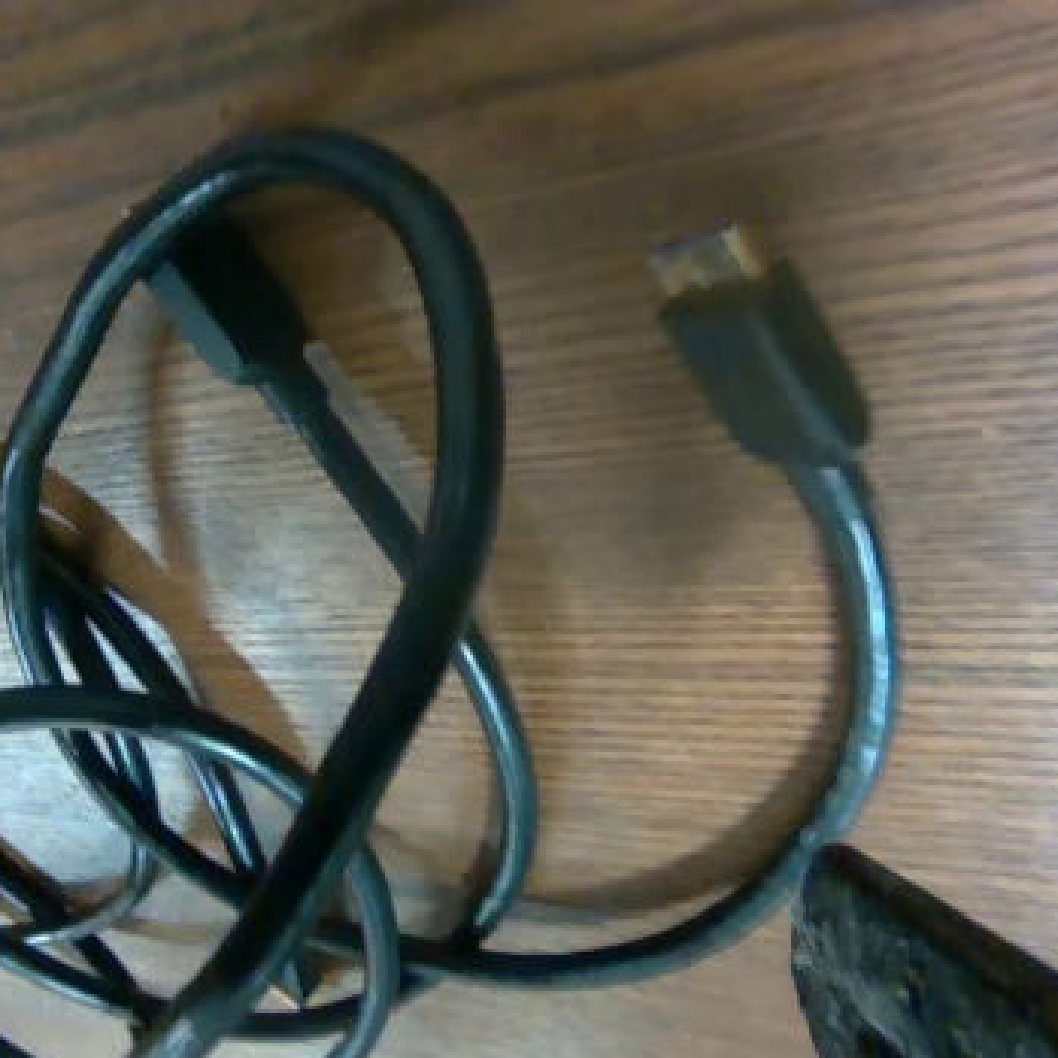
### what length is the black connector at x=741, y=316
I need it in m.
~0.027 metres.

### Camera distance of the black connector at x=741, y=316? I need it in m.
~0.096 metres.

